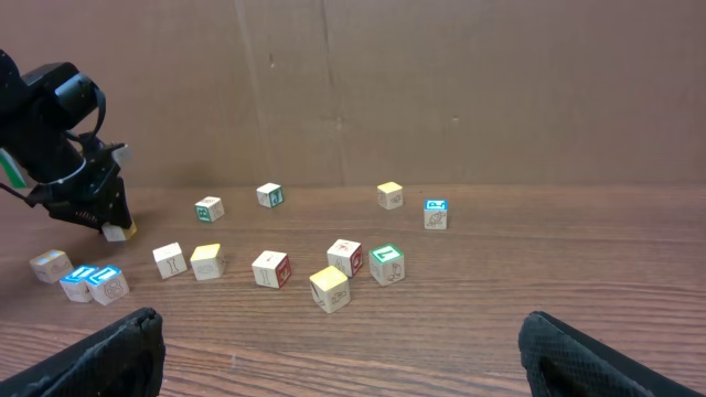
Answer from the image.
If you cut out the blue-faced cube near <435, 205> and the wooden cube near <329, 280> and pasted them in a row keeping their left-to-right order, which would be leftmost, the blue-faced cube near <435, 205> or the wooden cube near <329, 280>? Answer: the wooden cube
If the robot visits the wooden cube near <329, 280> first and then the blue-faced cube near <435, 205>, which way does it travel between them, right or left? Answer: right
